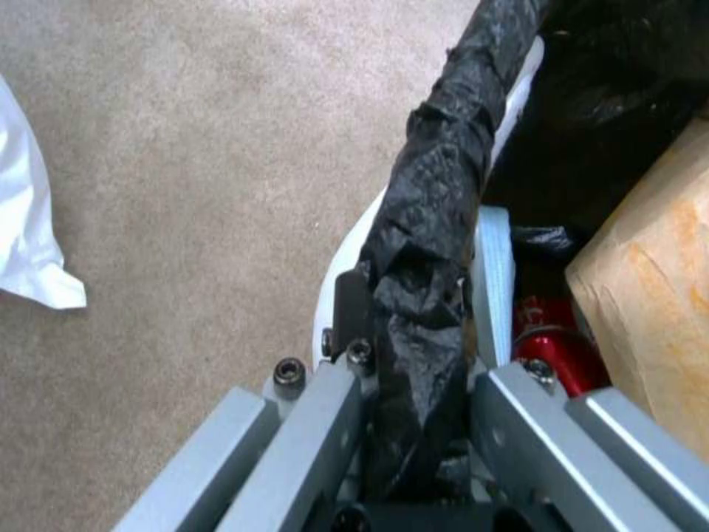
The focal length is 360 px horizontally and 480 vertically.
From where the picture was taken, point (421, 294) is about 9.8 cm away.
Of point (52, 468) and point (146, 199), the shallower in depth is point (52, 468).
The range from the camera to point (382, 394) is 9.0 cm.
